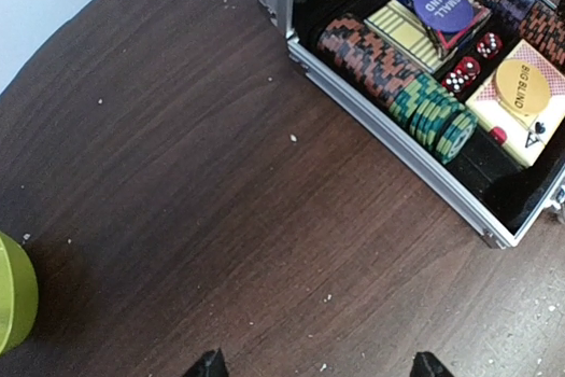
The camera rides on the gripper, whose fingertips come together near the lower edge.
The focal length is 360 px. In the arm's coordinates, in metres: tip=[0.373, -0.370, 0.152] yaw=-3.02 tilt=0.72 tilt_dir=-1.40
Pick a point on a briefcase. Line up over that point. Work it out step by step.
Briefcase: pixel (427, 39)
Where the gripper would land: (326, 327)
Offset right in the picture ≈ 0.078 m
Offset up in the picture ≈ 0.199 m
Picture right, in the arm's axes = (cos(yaw), sin(yaw)) = (cos(-3.02), sin(-3.02)) = (-0.993, -0.121)
Picture up, in the arm's axes = (-sin(yaw), cos(yaw)) = (0.121, -0.993)
Move = offset right × picture right + offset up × picture up = 0.078 × (-0.993, -0.121) + 0.199 × (0.121, -0.993) = (-0.053, -0.207) m
Target = tip + move = (0.373, -0.370) + (-0.053, -0.207) = (0.320, -0.577) m
Length of the move = √((-0.053)² + (-0.207)²) = 0.214 m
Lined up to begin with (within 0.02 m)? 0.214 ≥ 0.02, so no
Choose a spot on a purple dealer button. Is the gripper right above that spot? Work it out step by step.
Purple dealer button: pixel (441, 7)
Where the gripper would land: (326, 327)
Offset right in the picture ≈ 0.089 m
Offset up in the picture ≈ 0.219 m
Picture right, in the arm's axes = (cos(yaw), sin(yaw)) = (cos(-3.02), sin(-3.02)) = (-0.993, -0.121)
Picture up, in the arm's axes = (-sin(yaw), cos(yaw)) = (0.121, -0.993)
Move = offset right × picture right + offset up × picture up = 0.089 × (-0.993, -0.121) + 0.219 × (0.121, -0.993) = (-0.062, -0.228) m
Target = tip + move = (0.373, -0.370) + (-0.062, -0.228) = (0.311, -0.598) m
Length of the move = √((-0.062)² + (-0.228)²) = 0.236 m
Lined up (within 0.02 m)? 0.236 ≥ 0.02, so no
